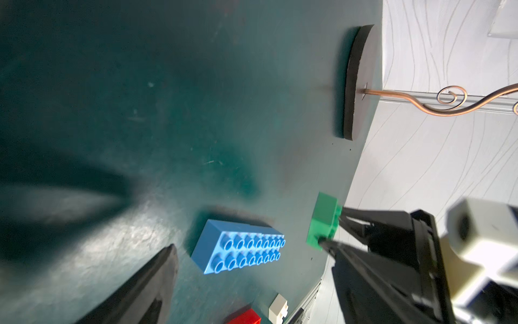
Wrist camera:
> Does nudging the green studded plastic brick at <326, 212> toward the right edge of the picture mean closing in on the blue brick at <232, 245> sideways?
No
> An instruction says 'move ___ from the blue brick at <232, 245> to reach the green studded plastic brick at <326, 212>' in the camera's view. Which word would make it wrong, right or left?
Left
